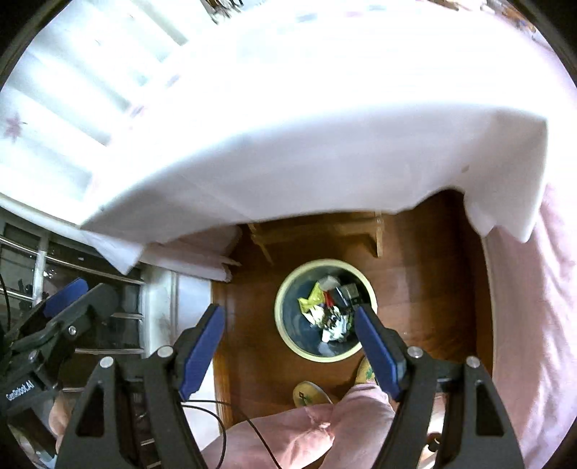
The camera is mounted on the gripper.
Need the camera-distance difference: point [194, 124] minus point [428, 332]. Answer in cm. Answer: About -41.4cm.
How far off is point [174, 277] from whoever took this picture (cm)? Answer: About 63.7cm.
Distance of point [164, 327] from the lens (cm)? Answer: About 58.1cm.
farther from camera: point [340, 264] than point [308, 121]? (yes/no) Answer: Yes.
